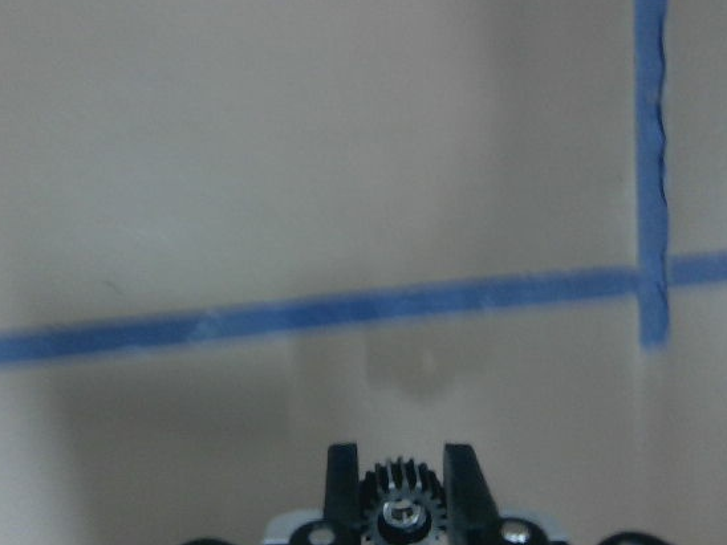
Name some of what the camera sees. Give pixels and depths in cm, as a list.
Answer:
- bearing gear (402,521): 15.2 cm

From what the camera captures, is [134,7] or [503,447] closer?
[134,7]

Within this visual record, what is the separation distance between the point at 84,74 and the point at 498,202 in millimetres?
123

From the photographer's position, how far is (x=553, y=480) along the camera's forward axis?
0.205 m

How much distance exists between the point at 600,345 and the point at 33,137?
180mm

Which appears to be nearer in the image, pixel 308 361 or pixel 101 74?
pixel 101 74

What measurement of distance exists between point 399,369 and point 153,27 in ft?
0.401

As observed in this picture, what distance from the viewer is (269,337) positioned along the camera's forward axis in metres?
0.188

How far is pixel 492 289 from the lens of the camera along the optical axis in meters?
0.190

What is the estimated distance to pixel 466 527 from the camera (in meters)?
0.123

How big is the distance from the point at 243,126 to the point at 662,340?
5.73 inches

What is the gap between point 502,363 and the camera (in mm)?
195

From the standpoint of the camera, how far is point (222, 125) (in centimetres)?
17.3

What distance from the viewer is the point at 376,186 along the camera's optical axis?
180mm

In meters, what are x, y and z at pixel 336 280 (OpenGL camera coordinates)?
(-0.008, -0.002, -0.185)

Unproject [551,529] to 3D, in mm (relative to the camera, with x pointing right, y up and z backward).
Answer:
(61, -83, -202)

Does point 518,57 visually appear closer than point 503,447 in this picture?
Yes

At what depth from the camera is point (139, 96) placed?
0.558 ft
